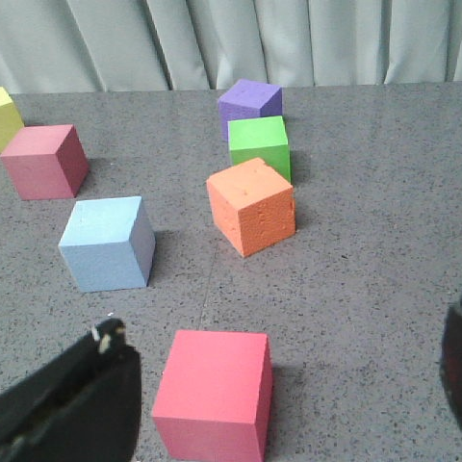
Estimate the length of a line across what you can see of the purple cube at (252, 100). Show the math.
Real size ~ 8.3 cm
Edge pixels: (219, 116), (280, 88)
Size in the image = sqrt((280 - 219)**2 + (116 - 88)**2) = 67 px
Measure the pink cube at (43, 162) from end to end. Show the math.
Real size ~ 8.3 cm
Edge pixels: (42, 126), (46, 199)
Size in the image = sqrt((46 - 42)**2 + (199 - 126)**2) = 73 px
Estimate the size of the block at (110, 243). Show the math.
Real size ~ 8.7 cm
Edge pixels: (59, 247), (154, 241)
Size in the image = sqrt((154 - 59)**2 + (247 - 241)**2) = 95 px
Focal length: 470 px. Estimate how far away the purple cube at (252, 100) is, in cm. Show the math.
Depth = focal length * real size / size in the image = 470 * 8.3 / 67 = 58.2 cm
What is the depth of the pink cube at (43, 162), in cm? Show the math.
Depth = focal length * real size / size in the image = 470 * 8.3 / 73 = 53.4 cm
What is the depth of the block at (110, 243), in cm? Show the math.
Depth = focal length * real size / size in the image = 470 * 8.7 / 95 = 43.0 cm
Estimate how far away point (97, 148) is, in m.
0.618
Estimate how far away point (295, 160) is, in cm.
57.3
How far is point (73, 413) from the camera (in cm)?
8.7
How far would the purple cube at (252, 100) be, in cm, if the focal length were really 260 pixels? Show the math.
Depth = focal length * real size / size in the image = 260 * 8.3 / 67 = 32.2 cm
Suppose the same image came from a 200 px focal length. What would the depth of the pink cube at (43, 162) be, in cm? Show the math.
Depth = focal length * real size / size in the image = 200 * 8.3 / 73 = 22.7 cm
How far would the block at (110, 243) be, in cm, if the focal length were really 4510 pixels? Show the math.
Depth = focal length * real size / size in the image = 4510 * 8.7 / 95 = 413.0 cm
